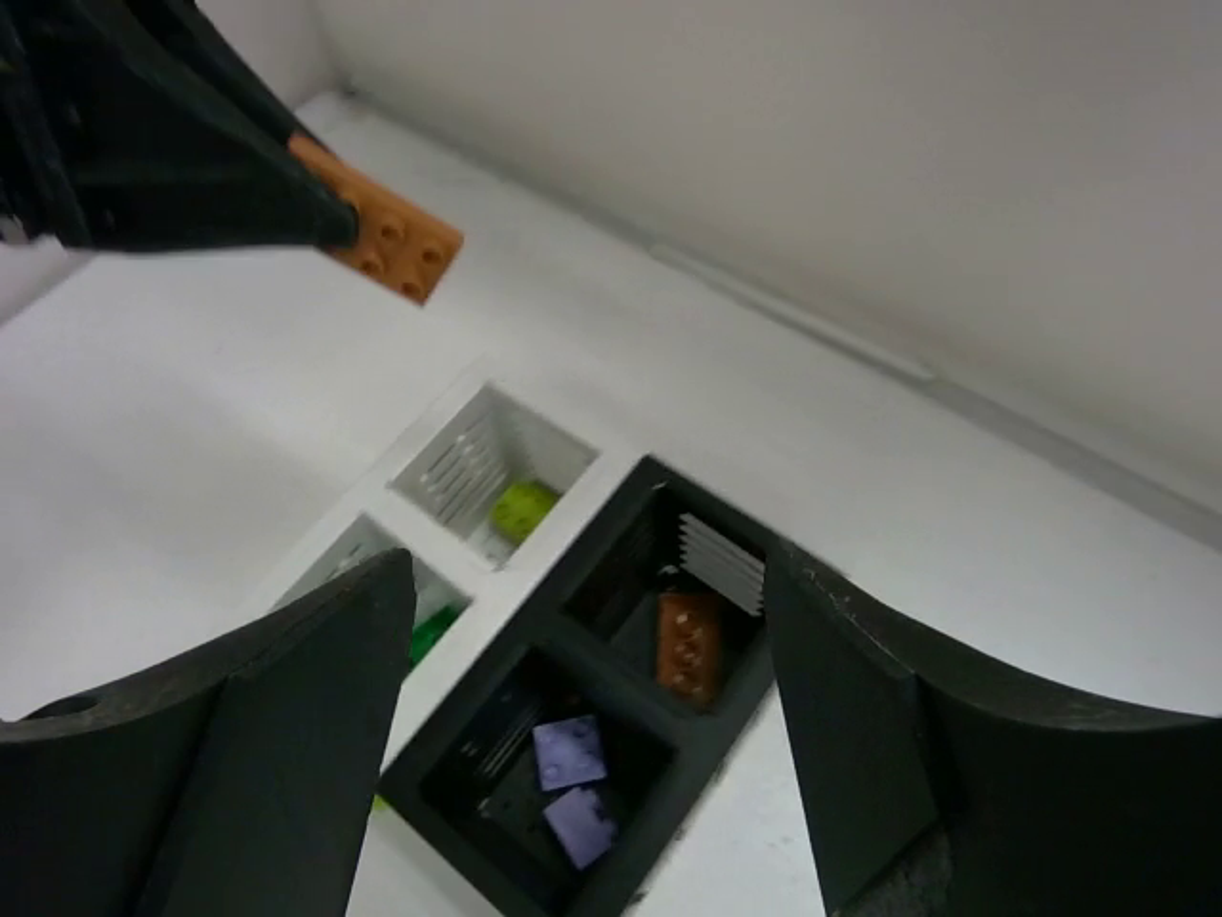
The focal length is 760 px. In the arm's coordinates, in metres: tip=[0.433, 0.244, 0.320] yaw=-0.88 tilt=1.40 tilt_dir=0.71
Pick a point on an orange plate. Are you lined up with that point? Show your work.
Orange plate: at (405, 249)
Going straight down, the gripper lands at: (640, 740)
Offset right in the image ≈ -0.074 m
Offset up in the image ≈ 0.144 m
Image right, in the arm's axes = (cos(yaw), sin(yaw)) = (cos(-0.88), sin(-0.88)) = (0.637, -0.771)
Image up, in the arm's axes = (-sin(yaw), cos(yaw)) = (0.771, 0.637)
Move = offset right · image right + offset up · image up = -0.074 · (0.637, -0.771) + 0.144 · (0.771, 0.637) = (0.064, 0.149) m
Target = tip + move = (0.433, 0.244) + (0.064, 0.149) = (0.497, 0.393) m
Distance to move = √(0.064² + 0.149²) = 0.162 m
Lined up (within 0.02 m)? 0.162 ≥ 0.02, so no
